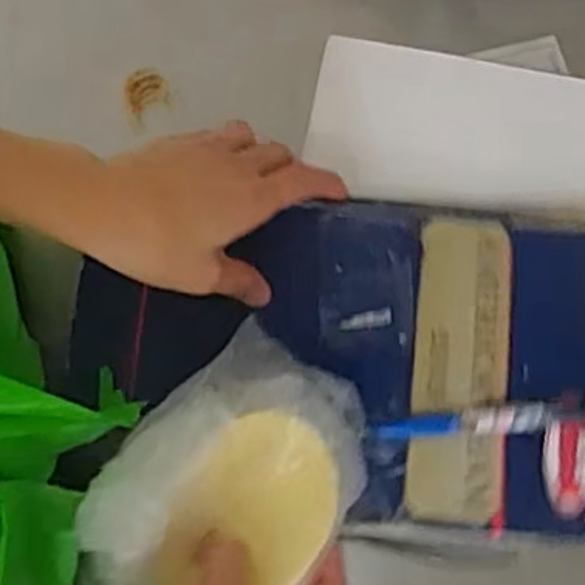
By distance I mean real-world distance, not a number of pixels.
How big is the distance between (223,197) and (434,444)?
165mm

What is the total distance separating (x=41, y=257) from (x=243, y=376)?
17.7 cm

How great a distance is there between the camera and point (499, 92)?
1.618ft

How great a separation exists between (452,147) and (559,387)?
0.493 feet

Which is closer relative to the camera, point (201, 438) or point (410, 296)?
point (201, 438)

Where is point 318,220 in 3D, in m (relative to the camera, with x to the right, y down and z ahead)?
(0.014, -0.038, 0.459)

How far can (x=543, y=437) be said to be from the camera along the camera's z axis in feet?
1.457

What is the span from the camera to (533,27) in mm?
497

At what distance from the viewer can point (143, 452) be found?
388mm

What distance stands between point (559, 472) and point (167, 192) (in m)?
0.236

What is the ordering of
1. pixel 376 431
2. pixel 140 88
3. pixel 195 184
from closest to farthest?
pixel 195 184 → pixel 376 431 → pixel 140 88

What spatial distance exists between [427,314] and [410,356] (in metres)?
0.023

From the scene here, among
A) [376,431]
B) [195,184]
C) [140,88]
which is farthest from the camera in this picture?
[140,88]

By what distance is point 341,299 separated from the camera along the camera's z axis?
1.498 ft

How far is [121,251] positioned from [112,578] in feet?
0.449

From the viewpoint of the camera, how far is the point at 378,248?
457 mm

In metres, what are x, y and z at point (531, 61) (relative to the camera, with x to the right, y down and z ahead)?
(0.140, -0.134, 0.489)

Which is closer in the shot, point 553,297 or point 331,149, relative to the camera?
point 553,297

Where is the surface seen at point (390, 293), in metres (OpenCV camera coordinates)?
(0.051, 0.000, 0.456)

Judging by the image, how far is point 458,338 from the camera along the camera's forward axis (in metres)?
0.453

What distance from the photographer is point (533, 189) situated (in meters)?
0.506

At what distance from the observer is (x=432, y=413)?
448 millimetres

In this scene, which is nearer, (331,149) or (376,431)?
(376,431)
